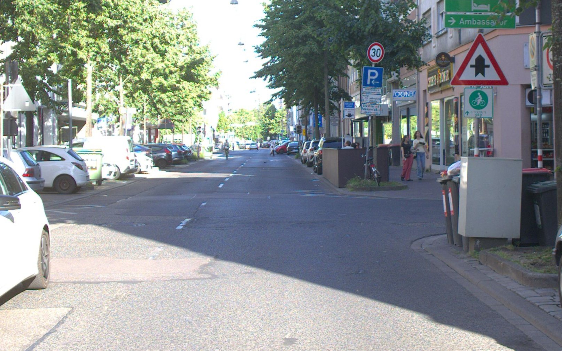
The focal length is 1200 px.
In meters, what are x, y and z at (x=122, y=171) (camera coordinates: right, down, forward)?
(-6.15, -0.15, 46.51)

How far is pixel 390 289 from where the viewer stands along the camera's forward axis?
41.2 ft

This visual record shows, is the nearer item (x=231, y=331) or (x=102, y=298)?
(x=231, y=331)

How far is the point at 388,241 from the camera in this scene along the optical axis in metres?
18.3

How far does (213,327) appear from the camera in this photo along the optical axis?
9869 millimetres

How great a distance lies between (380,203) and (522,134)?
754cm

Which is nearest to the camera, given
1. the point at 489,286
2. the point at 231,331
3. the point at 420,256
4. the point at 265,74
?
the point at 231,331

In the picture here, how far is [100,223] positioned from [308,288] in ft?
32.2

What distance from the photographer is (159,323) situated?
394 inches

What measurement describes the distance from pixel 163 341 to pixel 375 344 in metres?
1.63

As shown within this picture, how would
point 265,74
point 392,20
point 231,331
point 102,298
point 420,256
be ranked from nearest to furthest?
point 231,331 < point 102,298 < point 420,256 < point 392,20 < point 265,74

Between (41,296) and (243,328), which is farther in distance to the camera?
(41,296)

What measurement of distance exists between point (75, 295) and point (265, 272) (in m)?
2.70

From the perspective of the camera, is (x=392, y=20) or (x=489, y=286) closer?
(x=489, y=286)

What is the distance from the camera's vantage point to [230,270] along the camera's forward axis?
14301 mm

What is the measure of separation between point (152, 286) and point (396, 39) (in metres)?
24.6

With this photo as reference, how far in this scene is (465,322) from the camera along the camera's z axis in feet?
33.8

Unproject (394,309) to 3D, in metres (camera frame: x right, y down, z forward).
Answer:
(1.04, 1.22, 10.98)

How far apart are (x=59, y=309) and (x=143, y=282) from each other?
7.35 ft

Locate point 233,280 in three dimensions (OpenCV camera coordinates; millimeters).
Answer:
(-514, 1144, 13099)

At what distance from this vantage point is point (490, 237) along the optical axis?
15.2m

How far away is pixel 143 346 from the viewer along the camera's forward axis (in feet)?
29.4

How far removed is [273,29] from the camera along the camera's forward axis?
213 ft
